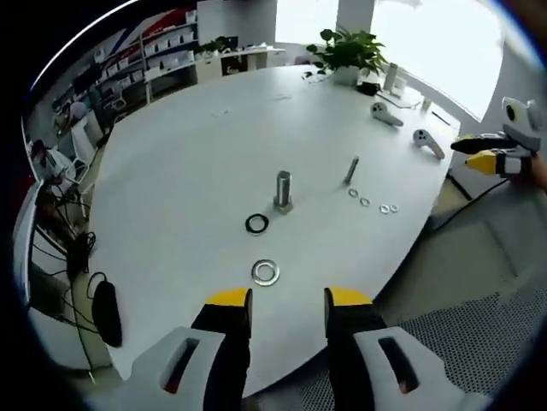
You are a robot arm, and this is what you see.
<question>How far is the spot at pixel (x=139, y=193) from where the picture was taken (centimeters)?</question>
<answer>29.4 centimeters</answer>
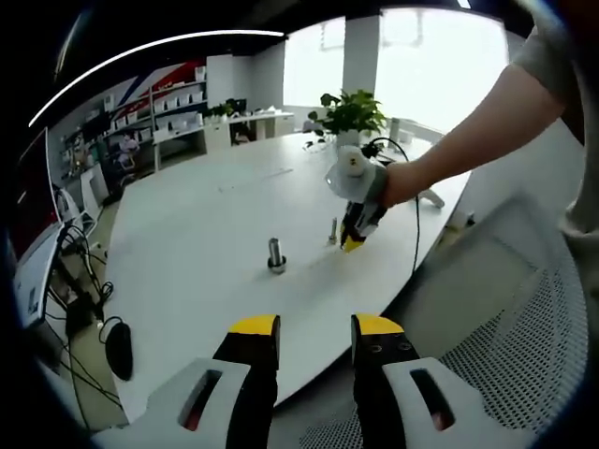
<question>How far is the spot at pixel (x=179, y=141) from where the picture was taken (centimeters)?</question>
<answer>366.1 centimeters</answer>
